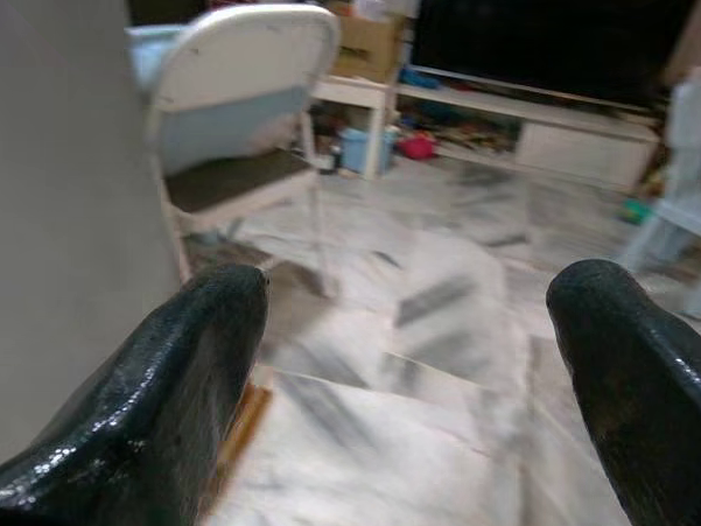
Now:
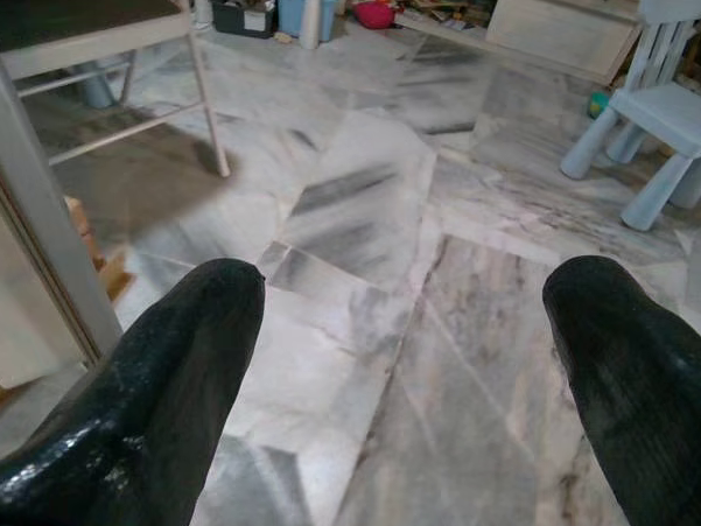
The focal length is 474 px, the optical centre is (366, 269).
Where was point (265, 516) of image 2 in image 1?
out of view
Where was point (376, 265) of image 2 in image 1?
[481, 369]
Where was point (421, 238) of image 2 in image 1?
[513, 341]
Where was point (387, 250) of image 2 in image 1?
[487, 354]
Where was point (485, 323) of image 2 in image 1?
hidden
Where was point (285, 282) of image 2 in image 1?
[407, 390]
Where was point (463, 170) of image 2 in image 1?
[531, 277]
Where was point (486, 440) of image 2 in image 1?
out of view
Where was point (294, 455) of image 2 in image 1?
out of view
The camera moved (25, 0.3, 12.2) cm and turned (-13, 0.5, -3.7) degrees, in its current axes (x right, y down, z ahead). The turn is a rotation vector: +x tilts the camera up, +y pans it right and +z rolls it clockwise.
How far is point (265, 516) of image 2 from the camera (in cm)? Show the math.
Same point in image 1: out of view, so can't triangulate
Estimated depth ≈ 73.1 cm
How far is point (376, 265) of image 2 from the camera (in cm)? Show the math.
Same point in image 1: (481, 369)
Lens distortion: small
Corrected for the turn = (481, 369) rotated by (13, -0.5, 3.7) degrees = (471, 267)
Shift in x = 471 - 376 = 95 px
Pixels from centre = 471 - 366 = 105 px
Depth = (focal length * move right - pixels from centre * move ahead) / shift = (474 * 25 - 105 * 12.2) / 95 = (11850 - 1281) / 95 = 10569 / 95 = 111.3 cm
